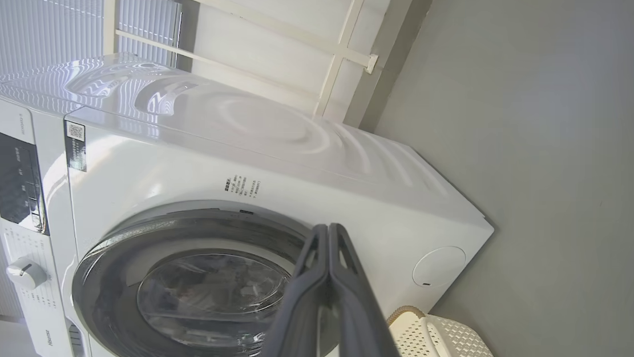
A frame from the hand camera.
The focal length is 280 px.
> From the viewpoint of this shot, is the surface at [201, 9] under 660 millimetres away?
nope
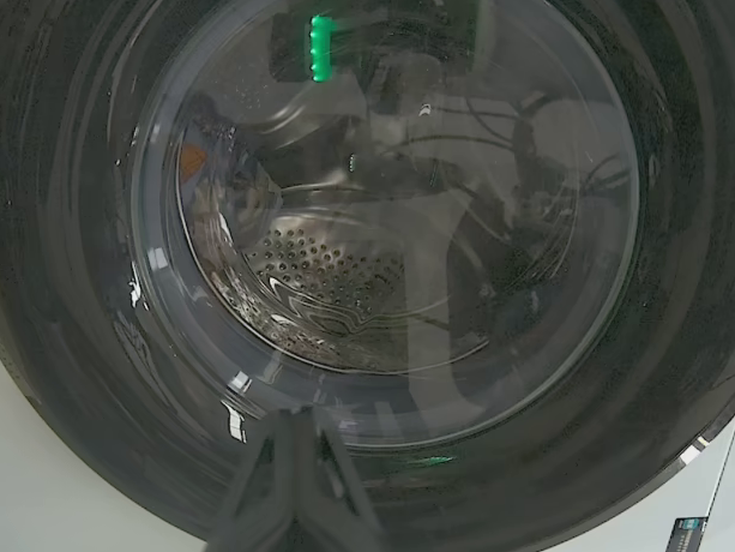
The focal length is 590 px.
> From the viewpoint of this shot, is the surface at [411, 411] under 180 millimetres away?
nope
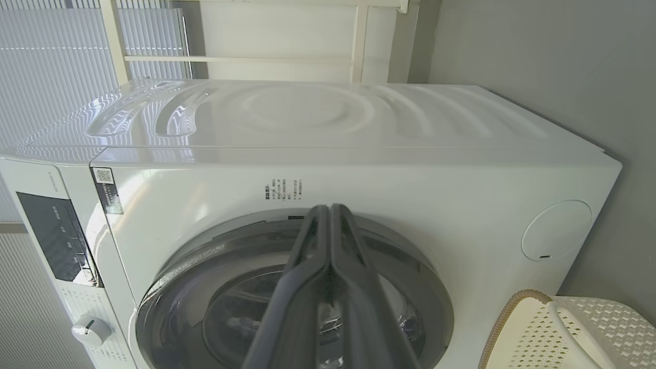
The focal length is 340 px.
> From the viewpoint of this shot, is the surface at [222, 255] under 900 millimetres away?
yep
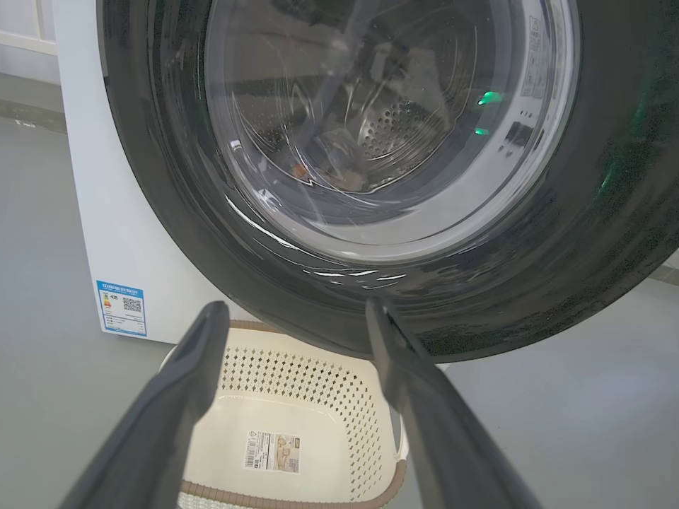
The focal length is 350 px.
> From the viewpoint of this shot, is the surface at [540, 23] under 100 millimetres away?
nope
